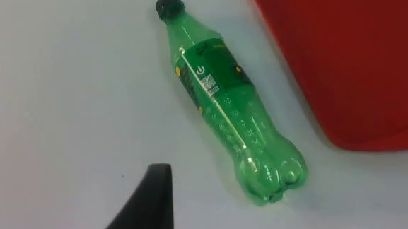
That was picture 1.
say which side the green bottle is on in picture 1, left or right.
right
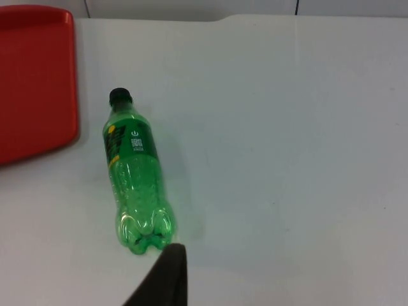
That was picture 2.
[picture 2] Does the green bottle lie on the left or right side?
left
